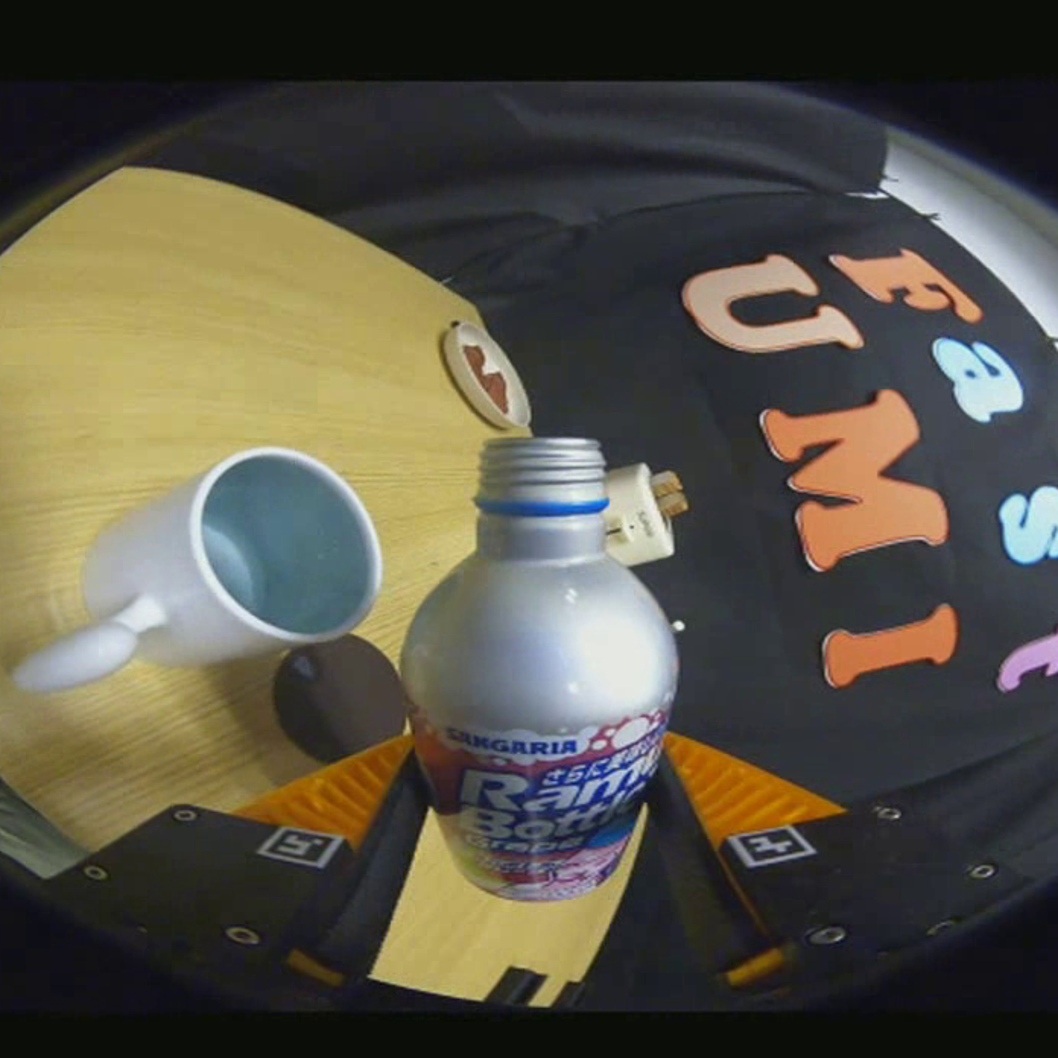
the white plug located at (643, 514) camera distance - 61.6cm
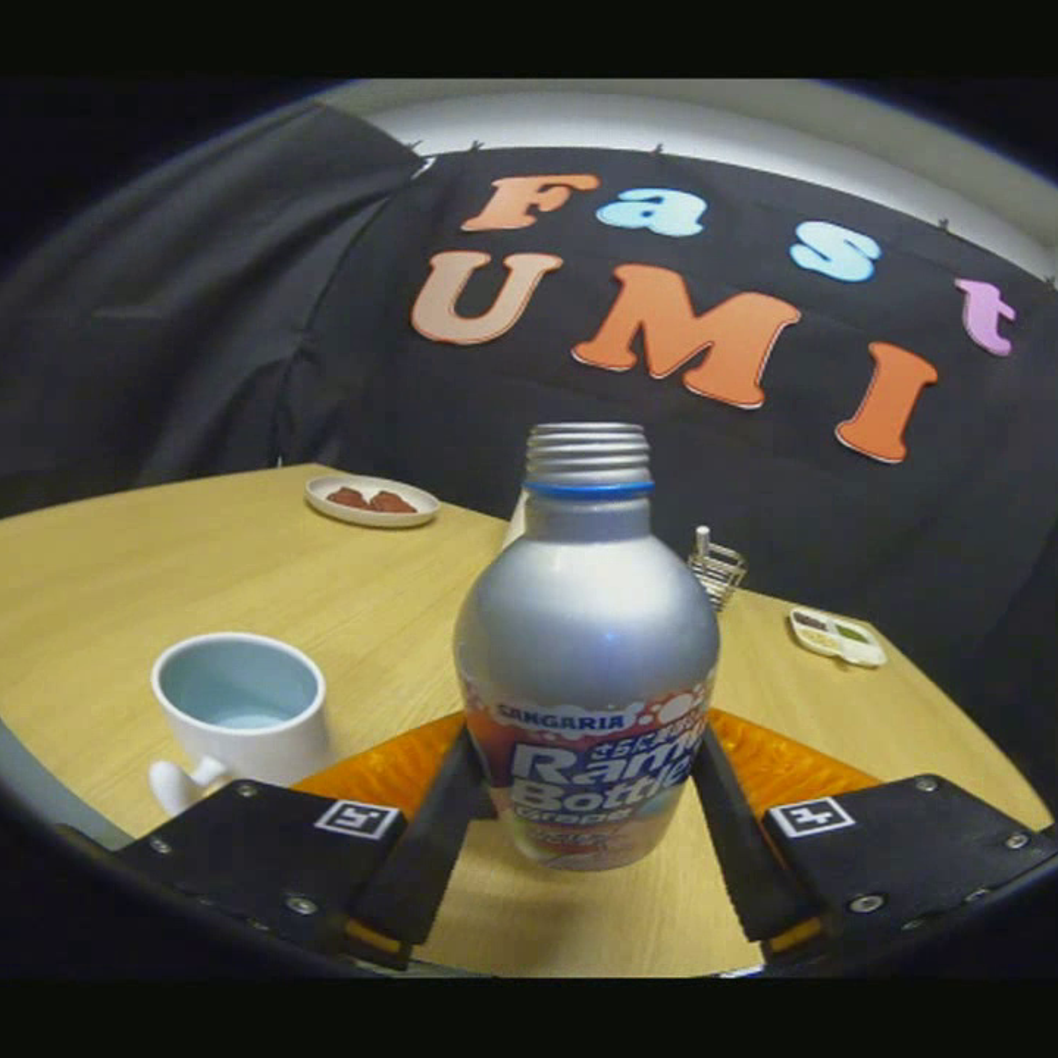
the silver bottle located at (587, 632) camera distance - 9.4cm
